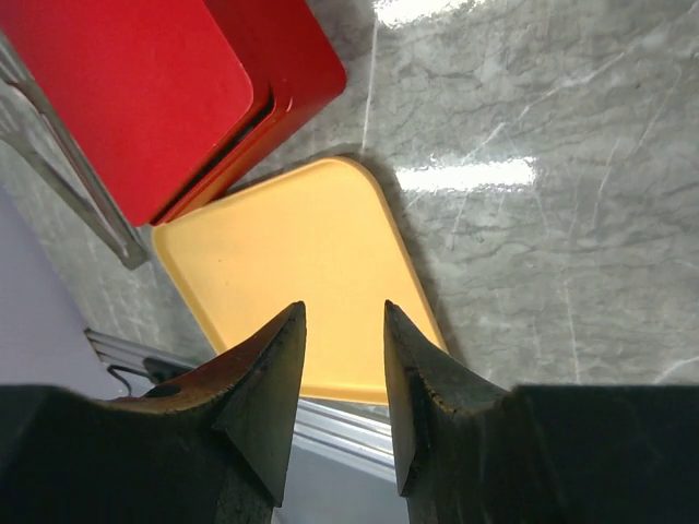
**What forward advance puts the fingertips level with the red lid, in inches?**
About 6.6 inches.

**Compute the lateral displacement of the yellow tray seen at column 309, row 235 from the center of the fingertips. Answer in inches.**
Left 1.4 inches.

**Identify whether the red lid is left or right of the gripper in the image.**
Left.

